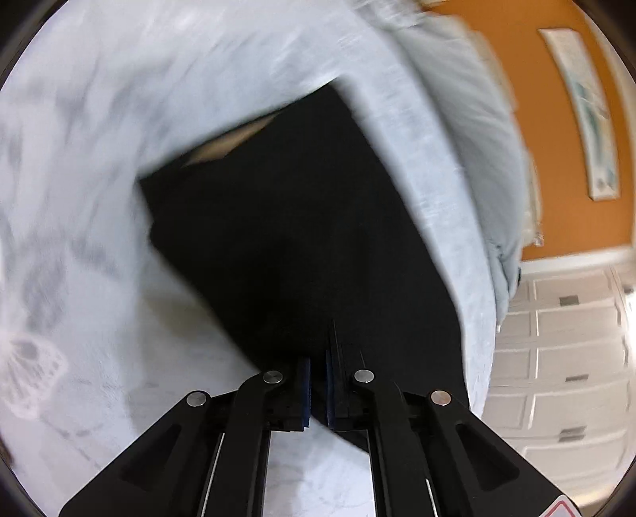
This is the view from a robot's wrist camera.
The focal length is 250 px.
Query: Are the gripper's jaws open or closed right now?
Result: The jaws are nearly closed, with only a narrow gap between the fingertips.
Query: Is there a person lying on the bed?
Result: No, nobody can be seen on the bed.
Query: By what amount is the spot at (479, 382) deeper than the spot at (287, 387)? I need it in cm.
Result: About 62.4 centimeters
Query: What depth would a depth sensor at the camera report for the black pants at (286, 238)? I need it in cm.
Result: About 13.4 centimeters
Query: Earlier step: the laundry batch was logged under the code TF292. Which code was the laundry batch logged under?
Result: The laundry batch was logged under the code TF292.
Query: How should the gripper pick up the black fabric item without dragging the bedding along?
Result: Pinch only the black fabric and lift it slowly, keeping the jaws from catching the bedding underneath.
